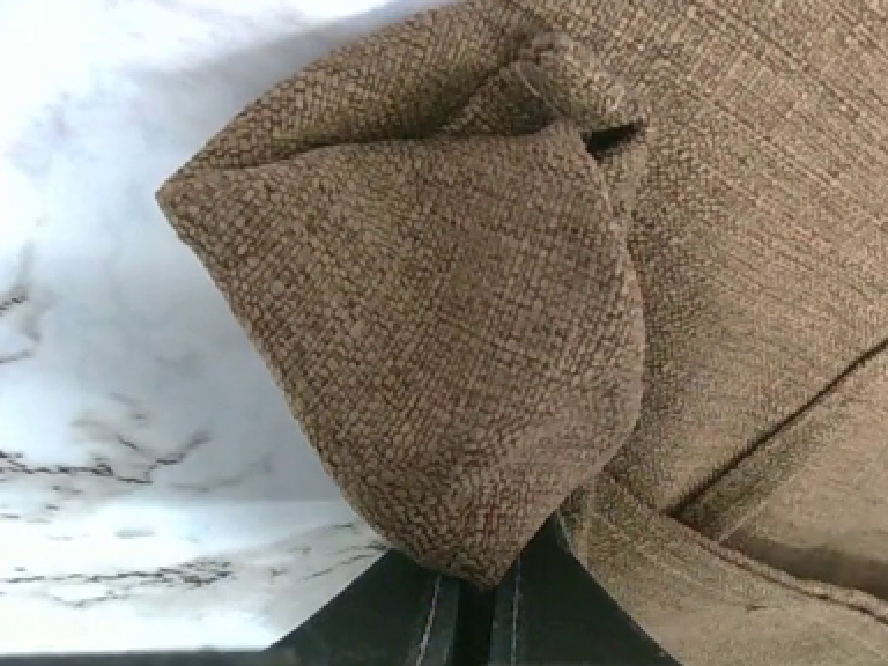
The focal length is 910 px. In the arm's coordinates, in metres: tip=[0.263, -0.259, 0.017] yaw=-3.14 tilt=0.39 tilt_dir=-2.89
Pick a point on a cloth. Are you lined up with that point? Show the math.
Cloth: at (805, 253)
Where the gripper would land: (487, 489)
Offset right in the image ≈ 0.049 m
Offset up in the image ≈ 0.038 m
Image right, in the arm's axes = (cos(yaw), sin(yaw)) = (cos(-3.14), sin(-3.14)) = (-1.000, -0.002)
Image up, in the arm's axes = (-sin(yaw), cos(yaw)) = (0.002, -1.000)
Move = offset right × image right + offset up × image up = 0.049 × (-1.000, -0.002) + 0.038 × (0.002, -1.000) = (-0.049, -0.038) m
Target = tip + move = (0.263, -0.259) + (-0.049, -0.038) = (0.214, -0.297) m
Length of the move = √((-0.049)² + (-0.038)²) = 0.062 m
Lined up (within 0.02 m)? 0.062 ≥ 0.02, so no
